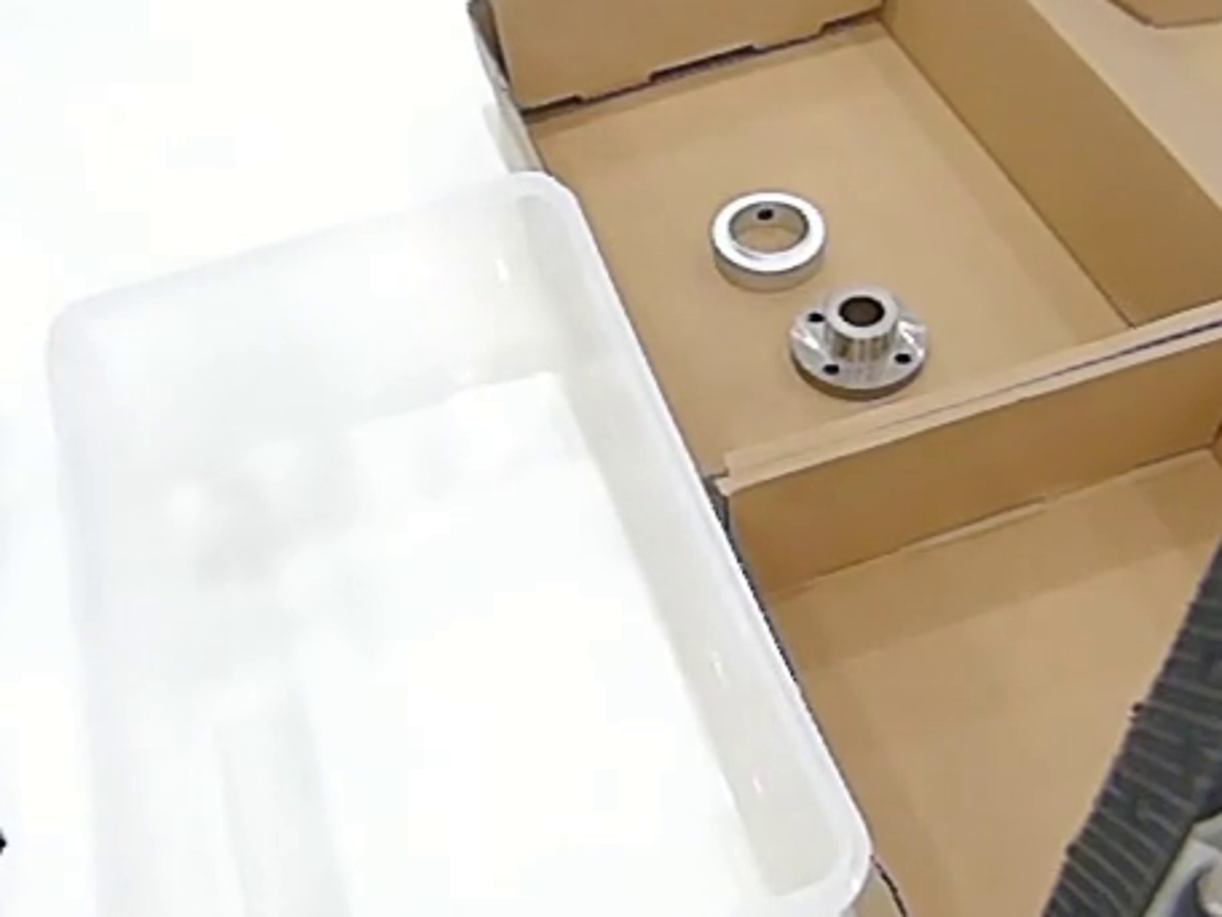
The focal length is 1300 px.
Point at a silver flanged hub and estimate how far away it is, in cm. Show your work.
Pixel: (861, 336)
Edge pixels: (791, 340), (925, 340)
Apparent size = 925 - 791 = 134 px
Real size ≈ 5.5 cm
Distance = focal length × real size / apparent size = 1300 × 5.5 / 134 = 53.4 cm
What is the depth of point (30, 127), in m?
0.691
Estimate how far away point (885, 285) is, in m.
0.568
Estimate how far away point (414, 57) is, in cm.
68.6
